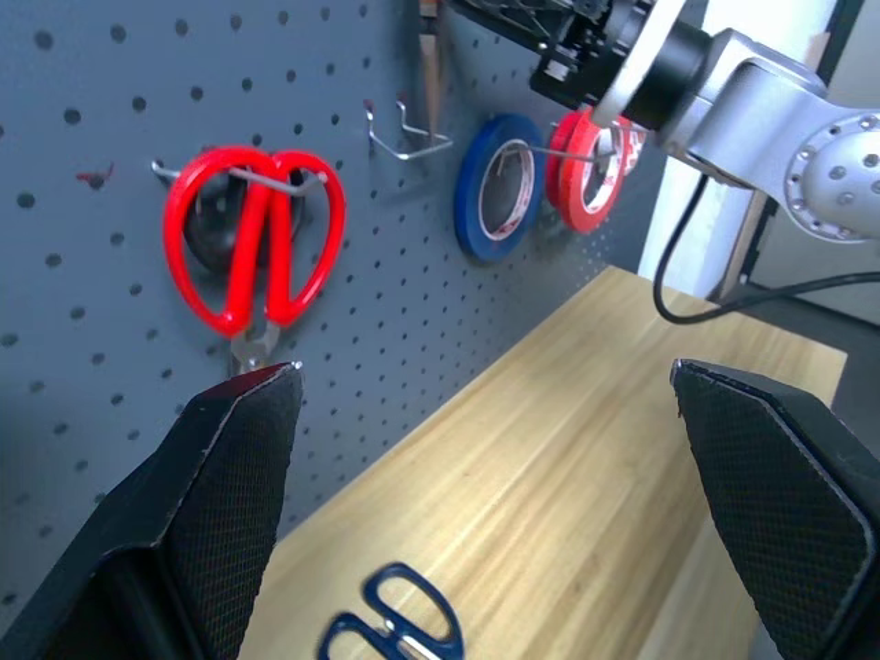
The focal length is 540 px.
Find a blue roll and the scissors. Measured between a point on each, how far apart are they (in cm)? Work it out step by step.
Blue roll: at (509, 131), depth ~ 38.5 cm
Scissors: at (264, 202), depth ~ 22.1 cm
Offset across the image ~ 15.2 cm
Depth offset = 38.5 - 22.1 = 16.4 cm
Distance = sqrt(offset across the image**2 + depth offset**2) = sqrt(15.2**2 + 16.4**2) = 22.4 cm
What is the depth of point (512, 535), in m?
0.386
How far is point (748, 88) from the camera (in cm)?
24.1
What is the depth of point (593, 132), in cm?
42.4
